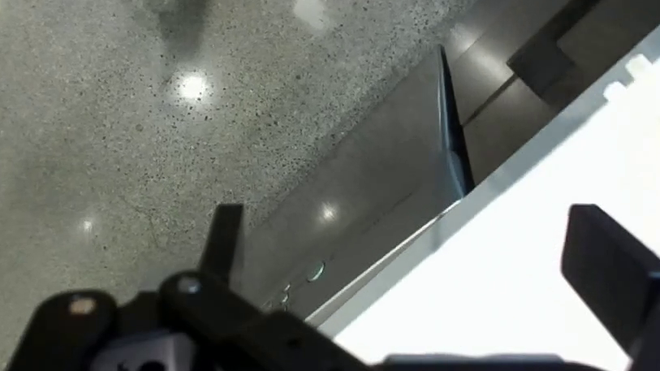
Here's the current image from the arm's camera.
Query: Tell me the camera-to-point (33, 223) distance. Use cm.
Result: 148
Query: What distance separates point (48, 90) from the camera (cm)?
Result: 133
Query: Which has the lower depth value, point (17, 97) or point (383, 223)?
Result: point (383, 223)
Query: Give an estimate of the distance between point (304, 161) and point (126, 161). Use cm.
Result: 43
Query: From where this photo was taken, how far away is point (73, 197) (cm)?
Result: 144
